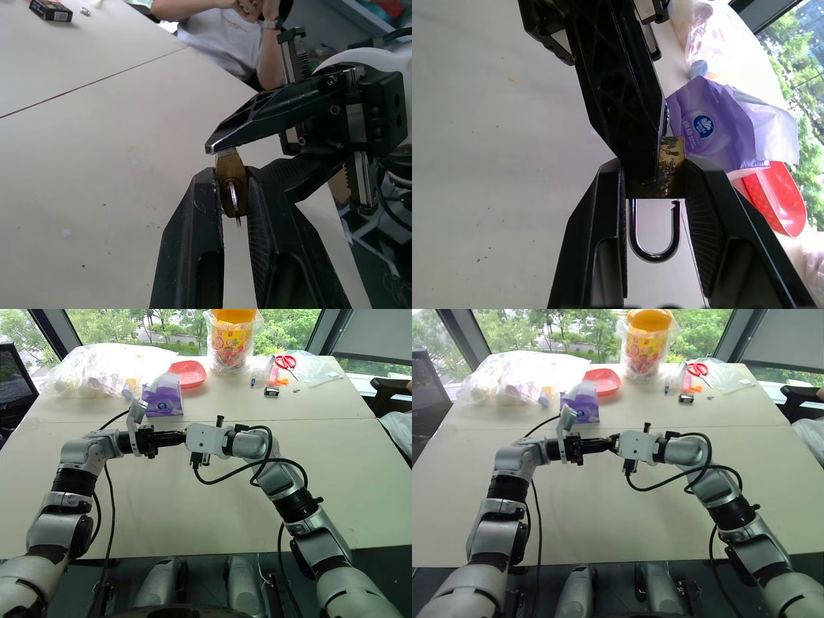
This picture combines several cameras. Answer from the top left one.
The depth of the key at (233, 198) is 9 centimetres.
Out of the point at (274, 91) and the point at (188, 48), the one further from the camera is the point at (188, 48).
Looking through the camera, the point at (381, 138) is about 12 centimetres away.
Seen from the camera, the point at (295, 175) lies at a depth of 13 centimetres.
The distance between the lens and the point at (385, 154) is 12 centimetres.
Measured in 3D, the distance from the key at (233, 198) to the point at (344, 108) is 8 centimetres.
In camera coordinates, the point at (344, 108) has a depth of 13 centimetres.
The point at (371, 144) lies at roughly 13 centimetres from the camera.
